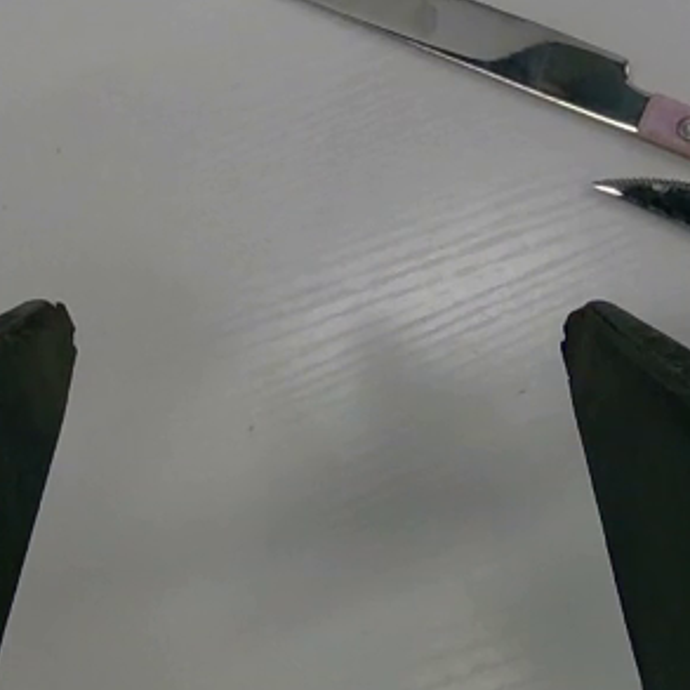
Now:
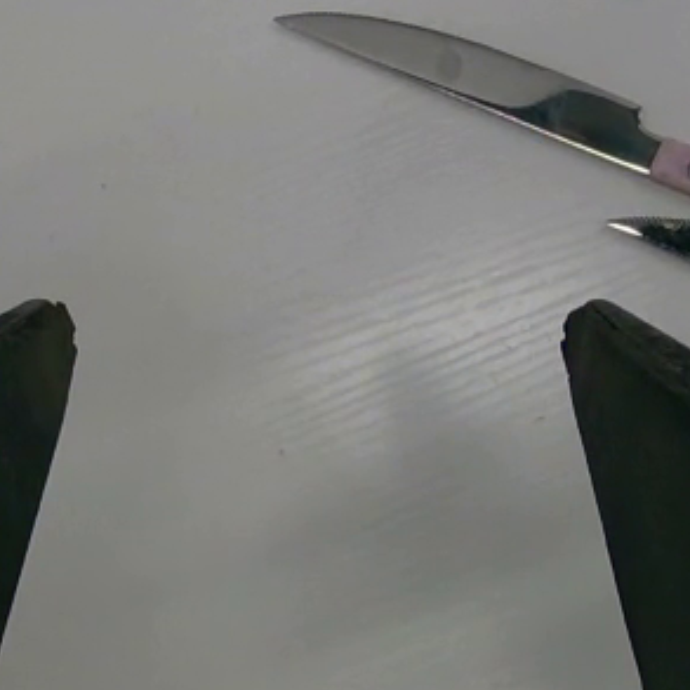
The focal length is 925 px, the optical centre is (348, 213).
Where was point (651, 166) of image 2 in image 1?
[638, 123]
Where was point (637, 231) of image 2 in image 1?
[623, 193]
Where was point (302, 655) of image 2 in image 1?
[276, 639]
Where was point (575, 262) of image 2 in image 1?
[559, 226]
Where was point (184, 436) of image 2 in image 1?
[149, 414]
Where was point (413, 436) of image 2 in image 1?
[389, 411]
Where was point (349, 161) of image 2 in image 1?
[319, 121]
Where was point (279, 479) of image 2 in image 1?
[249, 457]
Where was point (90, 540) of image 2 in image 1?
[53, 523]
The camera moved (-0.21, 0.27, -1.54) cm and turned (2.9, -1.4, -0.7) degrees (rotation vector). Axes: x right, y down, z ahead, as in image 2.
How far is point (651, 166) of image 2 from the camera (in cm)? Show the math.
Match in image 1: (638, 123)
Lens distortion: small
Without the rotation = (638, 123) rotated by (-2.9, 1.4, 0.7) degrees = (663, 173)
Disparity in x = 663 - 651 = 12 px
Pixels from centre = 663 - 348 = 315 px
Depth = (focal length × move right - pixels from centre × move ahead) / disparity = (925 × (-0.21) - 315 × (-1.54)) / 12 = (-194.25 - (-485.1)) / 12 = 290.85 / 12 = 24.2 cm
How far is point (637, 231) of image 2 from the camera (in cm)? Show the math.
Match in image 1: (623, 193)
Lens distortion: small
Without the rotation = (623, 193) rotated by (-2.9, 1.4, 0.7) degrees = (648, 243)
Disparity in y = 243 - 231 = 12 px
Pixels from centre = 243 - 213 = 30 px
Depth = (focal length × move down - pixels from centre × move ahead) / disparity = (925 × 0.27 - 30 × (-1.54)) / 12 = (249.75 - (-46.2)) / 12 = 295.95 / 12 = 24.7 cm
